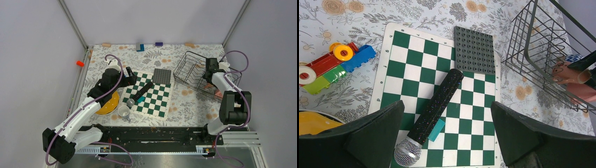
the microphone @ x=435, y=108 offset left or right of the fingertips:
left 25 mm
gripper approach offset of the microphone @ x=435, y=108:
86 mm
